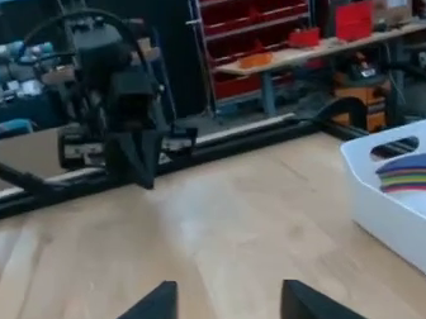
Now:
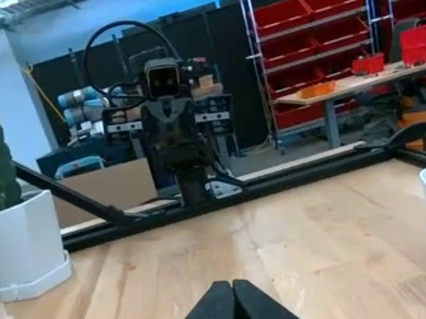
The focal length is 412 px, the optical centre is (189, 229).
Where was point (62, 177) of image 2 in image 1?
out of view
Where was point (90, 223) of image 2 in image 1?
[7, 192]
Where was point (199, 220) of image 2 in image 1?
[125, 191]
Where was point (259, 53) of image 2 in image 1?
[199, 19]
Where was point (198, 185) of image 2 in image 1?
[125, 153]
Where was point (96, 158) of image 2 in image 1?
[24, 122]
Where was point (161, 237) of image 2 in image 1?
[83, 207]
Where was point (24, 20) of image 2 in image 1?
out of view
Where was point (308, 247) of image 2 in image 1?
[232, 220]
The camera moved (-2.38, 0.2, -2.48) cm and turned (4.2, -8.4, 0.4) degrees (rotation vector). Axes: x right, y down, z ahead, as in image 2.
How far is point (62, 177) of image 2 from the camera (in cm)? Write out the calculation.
In image 1: out of view, so can't triangulate
Estimated depth: about 278.3 cm
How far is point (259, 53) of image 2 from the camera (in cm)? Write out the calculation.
In image 1: (199, 19)
Lens distortion: small
Corrected for the turn = (199, 19) rotated by (-4.2, 8.4, -0.4) degrees = (257, 53)
Shift in x = 257 - 259 = -2 px, too small to triangulate
Estimated depth: about 423.8 cm
